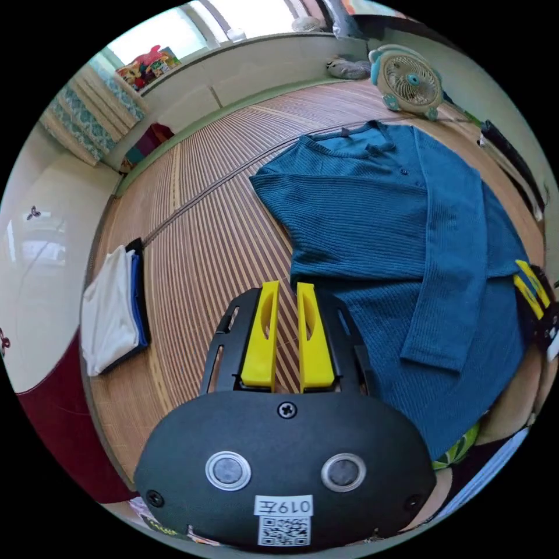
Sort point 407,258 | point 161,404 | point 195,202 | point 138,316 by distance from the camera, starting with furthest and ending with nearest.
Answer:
point 195,202, point 138,316, point 161,404, point 407,258

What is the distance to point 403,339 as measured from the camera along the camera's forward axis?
0.17 metres

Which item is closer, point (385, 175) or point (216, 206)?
point (385, 175)

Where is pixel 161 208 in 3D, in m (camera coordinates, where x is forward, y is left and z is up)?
(0.406, 0.390, 0.244)

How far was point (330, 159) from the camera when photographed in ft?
0.89

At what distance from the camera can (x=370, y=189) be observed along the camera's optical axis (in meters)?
0.23

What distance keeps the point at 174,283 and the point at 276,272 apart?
0.22 meters

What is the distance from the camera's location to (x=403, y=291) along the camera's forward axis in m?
0.19

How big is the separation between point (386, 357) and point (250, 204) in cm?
34.2

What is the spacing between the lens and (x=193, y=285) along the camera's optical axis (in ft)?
0.91

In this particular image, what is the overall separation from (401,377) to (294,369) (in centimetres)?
14.9

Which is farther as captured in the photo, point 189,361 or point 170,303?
point 170,303

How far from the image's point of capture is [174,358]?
24.9cm

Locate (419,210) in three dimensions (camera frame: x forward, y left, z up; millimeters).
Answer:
(202, -232, 125)

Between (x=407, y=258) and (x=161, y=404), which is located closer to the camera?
(x=407, y=258)

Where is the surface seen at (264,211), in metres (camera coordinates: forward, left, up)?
(0.281, 0.033, 0.132)

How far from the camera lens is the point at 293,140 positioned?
0.33 metres

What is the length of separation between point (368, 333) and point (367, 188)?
0.24 meters

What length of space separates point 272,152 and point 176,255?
342 millimetres

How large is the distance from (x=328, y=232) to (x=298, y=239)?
4.7 centimetres

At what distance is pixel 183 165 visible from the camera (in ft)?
1.53

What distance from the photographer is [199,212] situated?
339mm

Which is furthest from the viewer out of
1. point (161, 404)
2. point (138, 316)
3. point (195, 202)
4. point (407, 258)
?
point (195, 202)
